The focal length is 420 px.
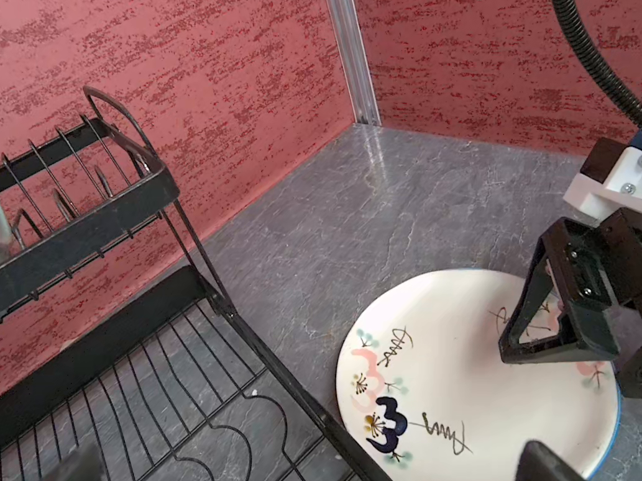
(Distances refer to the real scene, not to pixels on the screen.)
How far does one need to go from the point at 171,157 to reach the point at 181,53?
5.40 inches

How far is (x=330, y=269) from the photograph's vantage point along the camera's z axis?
19.89 inches

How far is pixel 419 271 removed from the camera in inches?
18.13

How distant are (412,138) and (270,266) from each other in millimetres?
313

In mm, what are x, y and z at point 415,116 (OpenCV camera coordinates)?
(172, -213, 768)

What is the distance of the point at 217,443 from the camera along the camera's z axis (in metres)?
0.352

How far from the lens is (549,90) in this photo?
1.888 ft

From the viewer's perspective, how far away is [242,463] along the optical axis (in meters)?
0.333

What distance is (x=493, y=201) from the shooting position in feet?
1.671

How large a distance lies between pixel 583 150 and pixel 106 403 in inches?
26.13

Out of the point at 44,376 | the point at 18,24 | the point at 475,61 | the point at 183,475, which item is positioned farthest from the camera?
the point at 475,61

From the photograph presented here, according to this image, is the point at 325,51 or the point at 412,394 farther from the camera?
the point at 325,51

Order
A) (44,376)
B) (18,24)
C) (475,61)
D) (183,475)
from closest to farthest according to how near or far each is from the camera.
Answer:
1. (183,475)
2. (44,376)
3. (18,24)
4. (475,61)

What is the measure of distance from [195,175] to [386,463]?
1.567 ft

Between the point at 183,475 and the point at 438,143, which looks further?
the point at 438,143

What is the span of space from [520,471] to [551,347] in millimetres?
148

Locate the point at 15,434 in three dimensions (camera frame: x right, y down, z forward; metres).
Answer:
(-0.306, 0.181, 0.413)

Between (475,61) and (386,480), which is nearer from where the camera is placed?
(386,480)

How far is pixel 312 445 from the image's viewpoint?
32.3 centimetres

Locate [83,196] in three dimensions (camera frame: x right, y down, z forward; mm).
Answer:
(-311, -54, 537)

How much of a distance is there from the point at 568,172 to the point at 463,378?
30.5 centimetres

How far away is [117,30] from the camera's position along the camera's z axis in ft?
1.669

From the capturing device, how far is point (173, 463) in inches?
13.75
